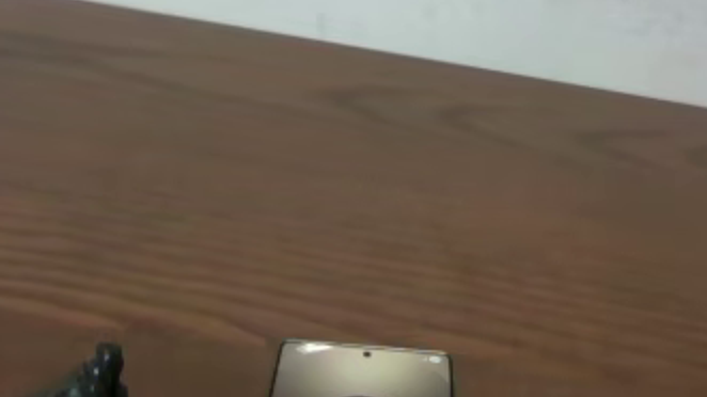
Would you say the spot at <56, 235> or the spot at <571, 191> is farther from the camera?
Between the spot at <56, 235> and the spot at <571, 191>, the one lying at greater depth is the spot at <571, 191>.
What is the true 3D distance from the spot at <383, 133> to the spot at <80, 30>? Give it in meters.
Measured point to point, the spot at <383, 133> and the spot at <80, 30> are 0.256 metres apart.
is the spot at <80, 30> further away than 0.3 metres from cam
Yes.
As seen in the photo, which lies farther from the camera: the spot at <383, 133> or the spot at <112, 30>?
Of the spot at <383, 133> and the spot at <112, 30>, the more remote from the camera is the spot at <112, 30>.
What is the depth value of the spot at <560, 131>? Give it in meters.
The camera is separated from the spot at <560, 131> by 0.538 metres.
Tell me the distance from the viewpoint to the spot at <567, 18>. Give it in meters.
Seen from the camera, the spot at <567, 18> lies at a depth of 0.583 metres.
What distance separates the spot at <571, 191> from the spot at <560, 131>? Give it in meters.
The real-world distance between the spot at <571, 191> and the spot at <560, 131> is approximately 0.087 metres.
